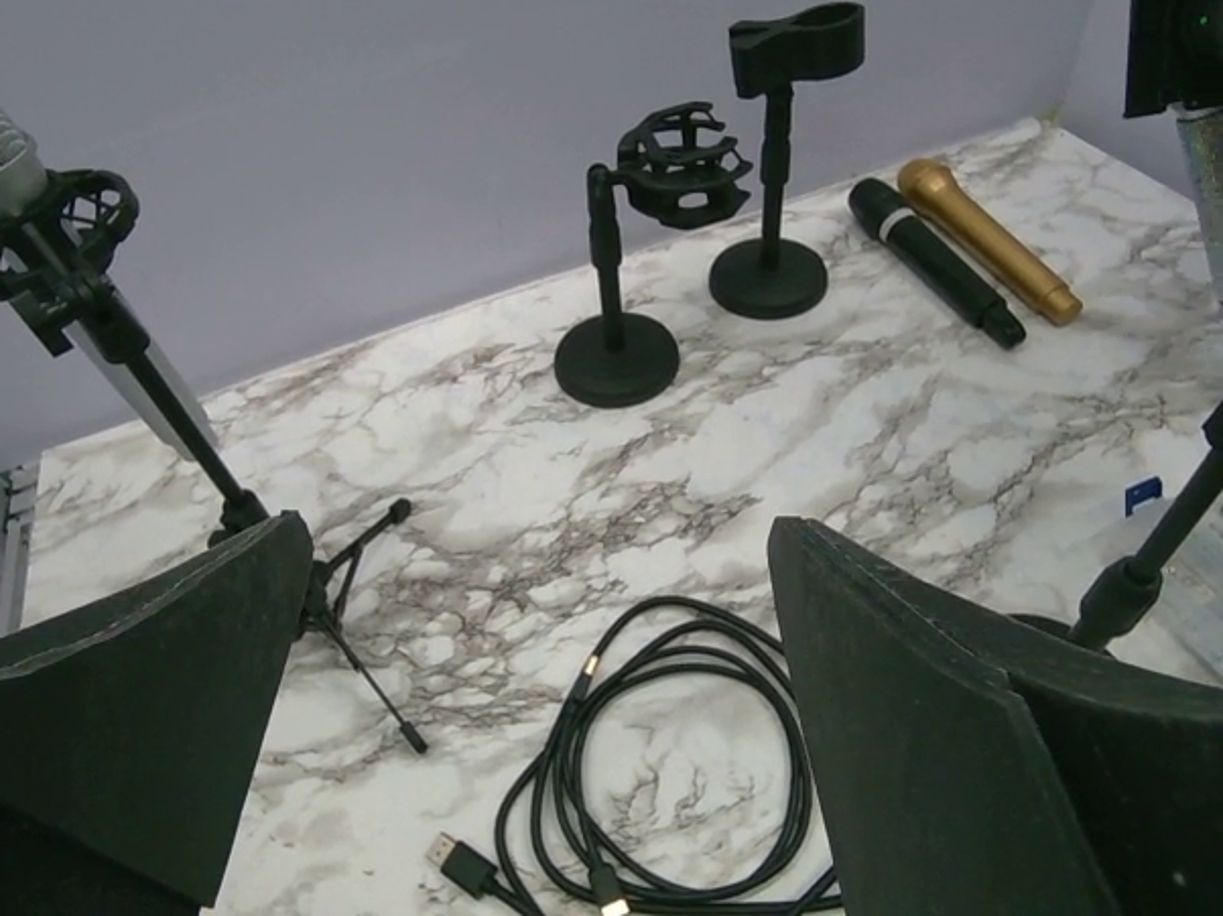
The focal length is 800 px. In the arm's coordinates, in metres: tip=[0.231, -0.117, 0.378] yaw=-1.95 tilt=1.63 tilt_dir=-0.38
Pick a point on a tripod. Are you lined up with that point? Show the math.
Tripod: at (41, 260)
Spot straight below the gripper: below the image
Gap right in the image ≈ -0.252 m
Gap up in the image ≈ 0.222 m
Image right, in the arm's axes = (cos(yaw), sin(yaw)) = (cos(-1.95), sin(-1.95)) = (-0.370, -0.929)
Image up, in the arm's axes = (-sin(yaw), cos(yaw)) = (0.929, -0.370)
Move = gap right · image right + gap up · image up = -0.252 · (-0.370, -0.929) + 0.222 · (0.929, -0.370) = (0.299, 0.152) m
New position = tip + move = (0.231, -0.117) + (0.299, 0.152) = (0.530, 0.035) m
Length of the move = √(0.299² + 0.152²) = 0.335 m
Lined up (within 0.02 m)? 0.335 ≥ 0.02, so no
